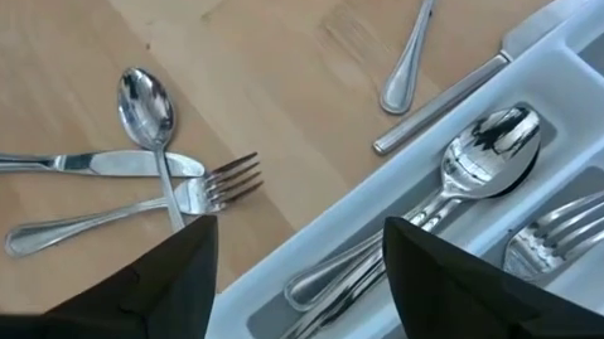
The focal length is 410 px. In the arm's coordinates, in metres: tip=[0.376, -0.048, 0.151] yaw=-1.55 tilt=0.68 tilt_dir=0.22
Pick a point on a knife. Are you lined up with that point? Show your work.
Knife: at (527, 33)
Where the gripper would land if it went straight down: (320, 263)
Gap right in the image ≈ 0.150 m
Gap up in the image ≈ 0.157 m
Image right, in the arm's axes = (cos(yaw), sin(yaw)) = (cos(-1.55), sin(-1.55)) = (0.021, -1.000)
Image up, in the arm's axes = (-sin(yaw), cos(yaw)) = (1.000, 0.021)
Move = gap right × image right + gap up × image up = 0.150 × (0.021, -1.000) + 0.157 × (1.000, 0.021) = (0.160, -0.147) m
New position = tip + move = (0.376, -0.048) + (0.160, -0.147) = (0.536, -0.195) m
Length of the move = √(0.160² + (-0.147)²) = 0.217 m
Lined up (within 0.02 m)? 0.217 ≥ 0.02, so no
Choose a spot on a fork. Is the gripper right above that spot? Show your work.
Fork: at (207, 193)
Where the gripper would land if it went straight down: (320, 263)
Gap right in the image ≈ -0.075 m
Gap up in the image ≈ 0.047 m
Image right, in the arm's axes = (cos(yaw), sin(yaw)) = (cos(-1.55), sin(-1.55)) = (0.021, -1.000)
Image up, in the arm's axes = (-sin(yaw), cos(yaw)) = (1.000, 0.021)
Move = gap right × image right + gap up × image up = -0.075 × (0.021, -1.000) + 0.047 × (1.000, 0.021) = (0.045, 0.076) m
New position = tip + move = (0.376, -0.048) + (0.045, 0.076) = (0.421, 0.028) m
Length of the move = √(0.045² + 0.076²) = 0.088 m
Lined up (within 0.02 m)? 0.088 ≥ 0.02, so no
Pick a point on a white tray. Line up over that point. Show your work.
White tray: at (585, 77)
Where the gripper would land if it went straight down: (320, 263)
Gap right in the image ≈ 0.153 m
Gap up in the image ≈ 0.099 m
Image right, in the arm's axes = (cos(yaw), sin(yaw)) = (cos(-1.55), sin(-1.55)) = (0.021, -1.000)
Image up, in the arm's axes = (-sin(yaw), cos(yaw)) = (1.000, 0.021)
Move = gap right × image right + gap up × image up = 0.153 × (0.021, -1.000) + 0.099 × (1.000, 0.021) = (0.102, -0.151) m
New position = tip + move = (0.376, -0.048) + (0.102, -0.151) = (0.478, -0.199) m
Length of the move = √(0.102² + (-0.151)²) = 0.182 m
Already lined up (within 0.02 m)? 0.182 ≥ 0.02, so no
